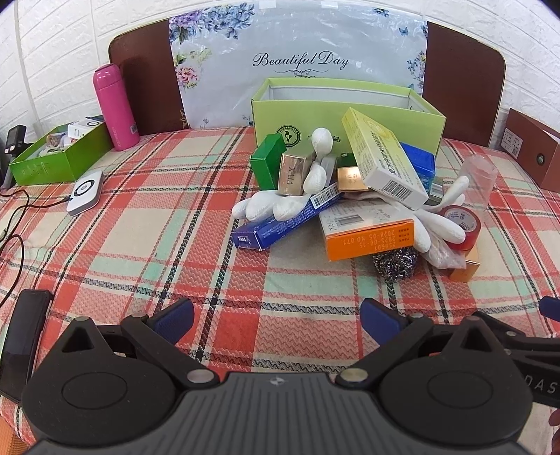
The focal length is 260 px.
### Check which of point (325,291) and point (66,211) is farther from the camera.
Point (66,211).

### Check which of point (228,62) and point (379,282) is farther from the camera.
Point (228,62).

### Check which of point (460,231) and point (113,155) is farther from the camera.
Point (113,155).

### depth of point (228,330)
19.5 cm.

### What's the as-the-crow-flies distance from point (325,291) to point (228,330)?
8.8 cm.

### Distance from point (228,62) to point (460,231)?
46.1 cm.

